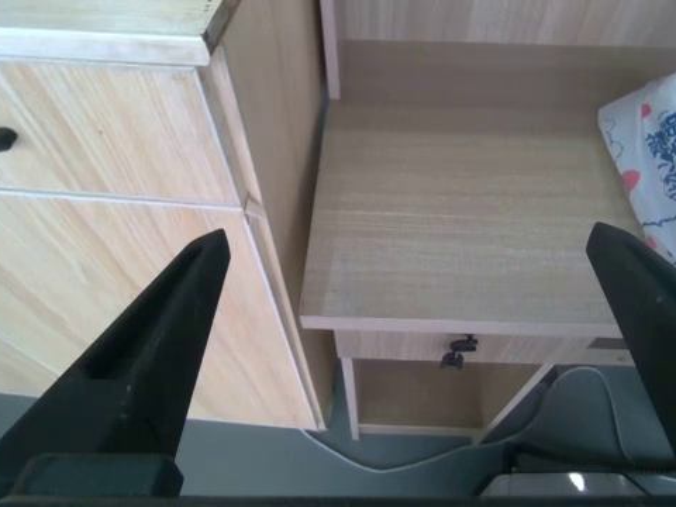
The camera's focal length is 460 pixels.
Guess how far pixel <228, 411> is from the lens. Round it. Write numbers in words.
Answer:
ninety-one centimetres
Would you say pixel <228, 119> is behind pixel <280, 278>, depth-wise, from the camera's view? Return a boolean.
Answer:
false
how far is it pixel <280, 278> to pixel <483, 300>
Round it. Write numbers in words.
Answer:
twenty centimetres
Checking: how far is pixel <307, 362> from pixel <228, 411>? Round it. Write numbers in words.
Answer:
thirty-two centimetres
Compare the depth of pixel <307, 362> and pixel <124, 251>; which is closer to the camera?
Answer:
pixel <124, 251>
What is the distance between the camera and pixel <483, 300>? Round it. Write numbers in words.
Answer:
forty-four centimetres
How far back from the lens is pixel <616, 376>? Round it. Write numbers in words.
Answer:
one hundred eight centimetres
